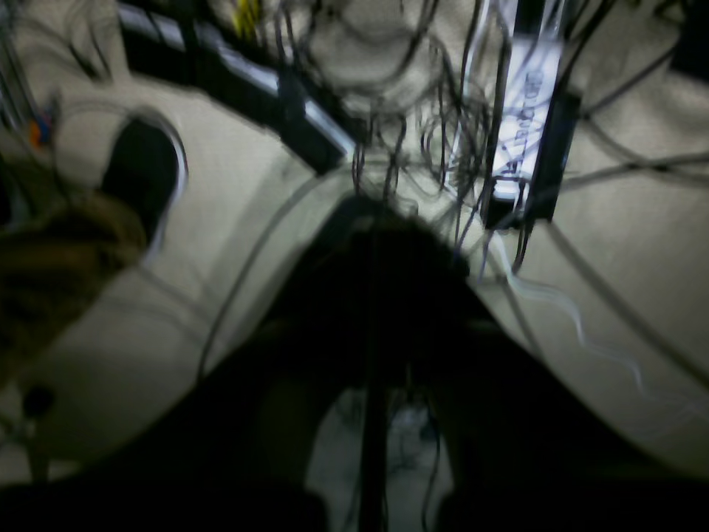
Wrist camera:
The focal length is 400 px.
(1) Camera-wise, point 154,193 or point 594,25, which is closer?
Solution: point 594,25
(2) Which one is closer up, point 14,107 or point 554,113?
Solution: point 554,113
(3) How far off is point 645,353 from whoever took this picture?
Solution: 75.8 centimeters
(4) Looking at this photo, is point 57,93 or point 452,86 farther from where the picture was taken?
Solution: point 57,93
